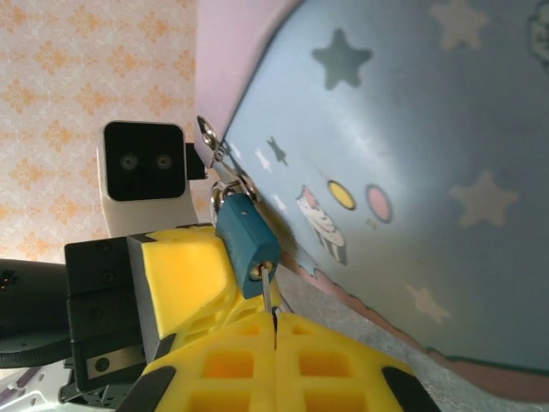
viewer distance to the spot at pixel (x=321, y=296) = 16.6 inches
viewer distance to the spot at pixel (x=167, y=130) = 7.5 inches
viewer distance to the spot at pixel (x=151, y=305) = 4.6 inches
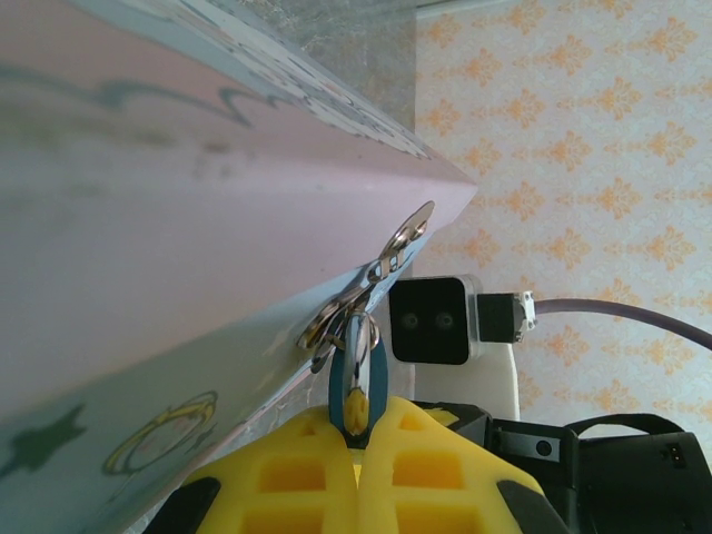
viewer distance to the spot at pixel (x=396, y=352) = 8.6 inches
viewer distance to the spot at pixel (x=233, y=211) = 2.2 inches
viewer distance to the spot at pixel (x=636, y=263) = 23.7 inches
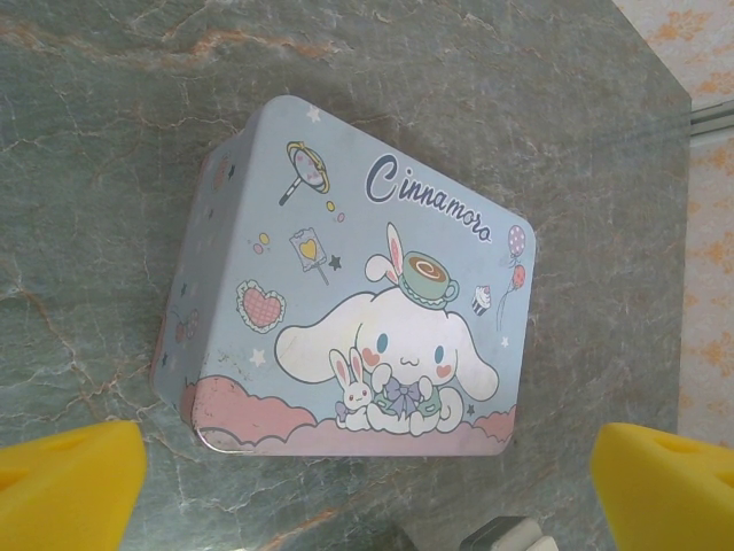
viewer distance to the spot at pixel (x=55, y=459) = 2.9 inches
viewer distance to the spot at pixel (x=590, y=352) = 17.5 inches
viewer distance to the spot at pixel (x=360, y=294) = 7.2 inches
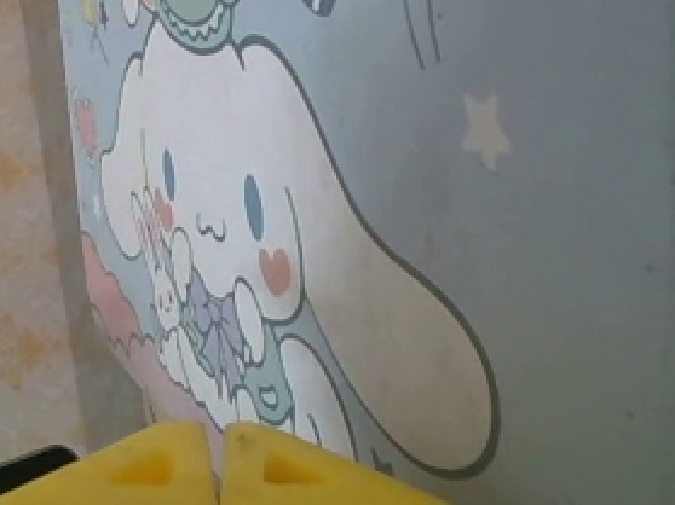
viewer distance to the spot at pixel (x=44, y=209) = 29.5 inches
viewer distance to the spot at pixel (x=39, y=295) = 29.2 inches
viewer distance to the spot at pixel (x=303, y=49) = 3.8 inches
